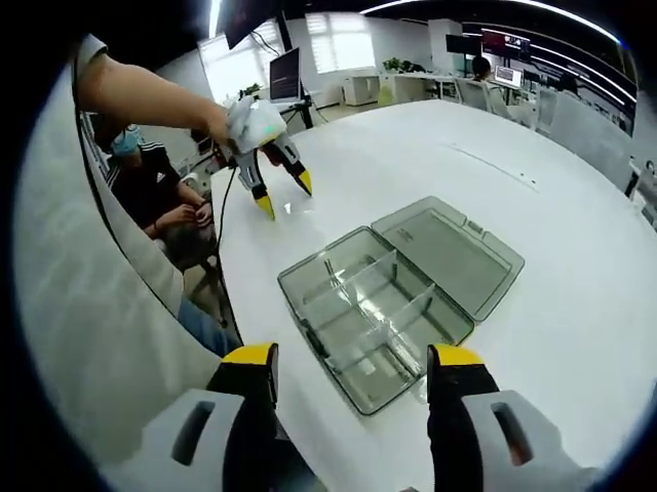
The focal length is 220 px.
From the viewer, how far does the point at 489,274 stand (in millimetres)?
213

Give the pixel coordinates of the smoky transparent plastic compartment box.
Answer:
(361, 326)

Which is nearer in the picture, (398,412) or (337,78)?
(398,412)

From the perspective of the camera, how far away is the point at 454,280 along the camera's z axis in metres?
0.222

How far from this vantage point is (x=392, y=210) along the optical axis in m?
0.329

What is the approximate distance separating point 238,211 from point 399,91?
4.115 meters

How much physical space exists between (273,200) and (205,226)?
1.872 feet

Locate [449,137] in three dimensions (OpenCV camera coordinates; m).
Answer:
(0.301, -0.318, 0.512)

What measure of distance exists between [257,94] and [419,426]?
10.832 feet

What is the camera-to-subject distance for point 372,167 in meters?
0.436

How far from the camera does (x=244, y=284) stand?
0.278m

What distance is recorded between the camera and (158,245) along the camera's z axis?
1.964 feet

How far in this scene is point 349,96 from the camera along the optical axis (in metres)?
3.942

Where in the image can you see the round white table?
[575, 236]

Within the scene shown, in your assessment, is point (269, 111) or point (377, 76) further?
point (377, 76)

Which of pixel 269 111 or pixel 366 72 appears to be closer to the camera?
pixel 269 111

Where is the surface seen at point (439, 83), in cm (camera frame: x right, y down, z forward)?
(174.6, -302.1, 282.3)

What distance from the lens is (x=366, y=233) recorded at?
248 millimetres

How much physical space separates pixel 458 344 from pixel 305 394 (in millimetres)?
147
